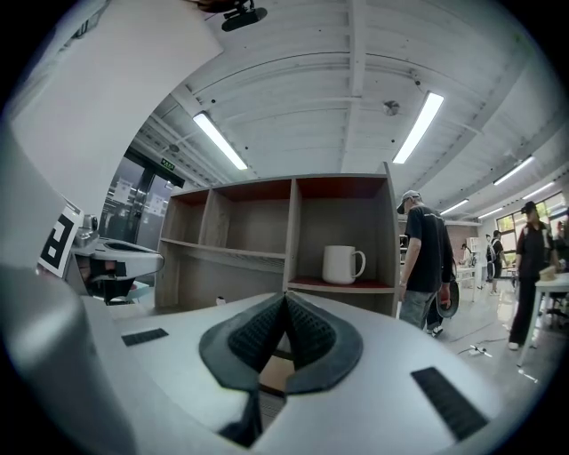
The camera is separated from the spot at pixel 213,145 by 221.7 centimetres.
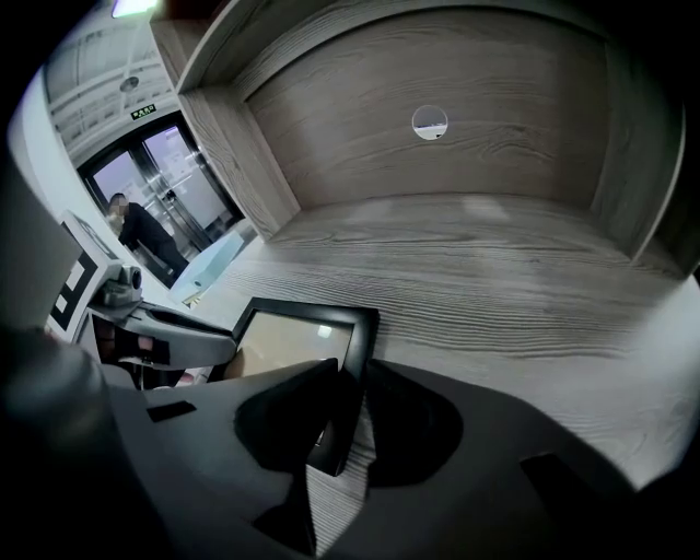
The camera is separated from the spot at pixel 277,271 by 23.2 centimetres.
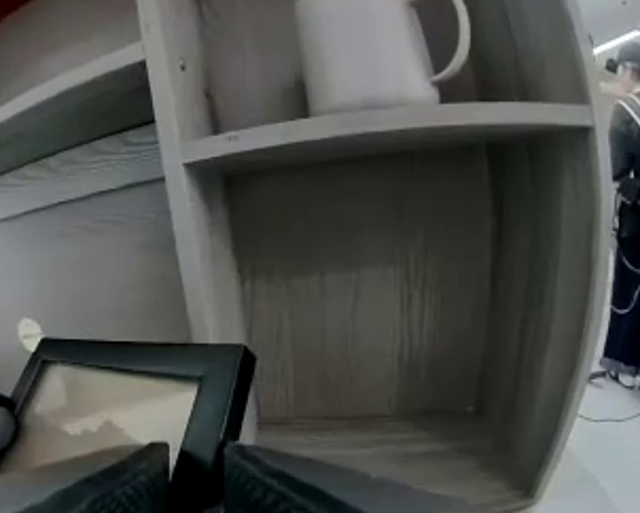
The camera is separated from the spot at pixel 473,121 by 17.4 centimetres.
